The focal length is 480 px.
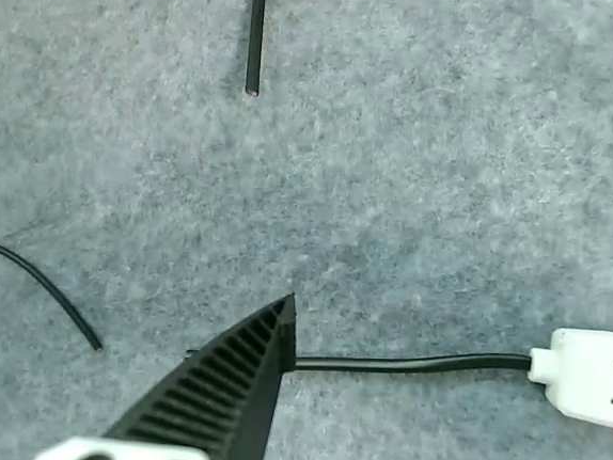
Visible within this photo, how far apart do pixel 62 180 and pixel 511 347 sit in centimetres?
19.6

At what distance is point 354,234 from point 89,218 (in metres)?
0.114

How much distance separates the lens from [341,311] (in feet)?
0.612

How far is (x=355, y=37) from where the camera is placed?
0.193 meters

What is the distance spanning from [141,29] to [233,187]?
0.081m

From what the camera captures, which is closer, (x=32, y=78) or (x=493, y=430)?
(x=493, y=430)

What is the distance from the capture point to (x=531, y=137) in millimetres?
177

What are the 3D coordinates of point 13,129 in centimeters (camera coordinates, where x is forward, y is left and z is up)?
(22.1, 13.1, 4.5)

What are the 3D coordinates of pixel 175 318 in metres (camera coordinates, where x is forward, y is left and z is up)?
(0.199, 0.054, -0.036)

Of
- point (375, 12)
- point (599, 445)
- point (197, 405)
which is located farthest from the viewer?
point (375, 12)

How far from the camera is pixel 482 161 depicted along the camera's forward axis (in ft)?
0.590

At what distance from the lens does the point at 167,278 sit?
0.661 ft

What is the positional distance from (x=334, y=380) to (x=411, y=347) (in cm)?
3.2

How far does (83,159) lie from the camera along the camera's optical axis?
0.213 metres

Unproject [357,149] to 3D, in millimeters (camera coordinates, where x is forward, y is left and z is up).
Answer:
(190, -20, 31)

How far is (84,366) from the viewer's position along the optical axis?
0.206 meters

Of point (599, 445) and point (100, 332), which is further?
point (100, 332)

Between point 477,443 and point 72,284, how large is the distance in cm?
17.6

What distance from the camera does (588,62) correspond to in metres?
0.175

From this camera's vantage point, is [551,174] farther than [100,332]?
No

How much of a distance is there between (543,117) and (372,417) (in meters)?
0.129

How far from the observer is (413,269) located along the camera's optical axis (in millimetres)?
182

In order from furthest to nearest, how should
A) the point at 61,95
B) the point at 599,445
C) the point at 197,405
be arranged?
1. the point at 61,95
2. the point at 599,445
3. the point at 197,405
